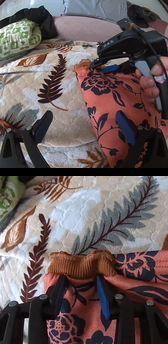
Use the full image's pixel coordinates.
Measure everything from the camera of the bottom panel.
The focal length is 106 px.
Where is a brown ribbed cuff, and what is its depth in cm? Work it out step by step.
Pixel: (81, 265)
Endpoints: (81, 255), (82, 279)
Size in pixels = sqrt((82 - 81)**2 + (279 - 255)**2) = 24 px
Physical size ~ 2.7 cm
Distance from the camera = focal length * physical size / size in pixels = 106 * 2.7 / 24 = 11.9 cm
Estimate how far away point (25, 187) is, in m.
0.289
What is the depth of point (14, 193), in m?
0.238
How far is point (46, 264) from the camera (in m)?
0.179
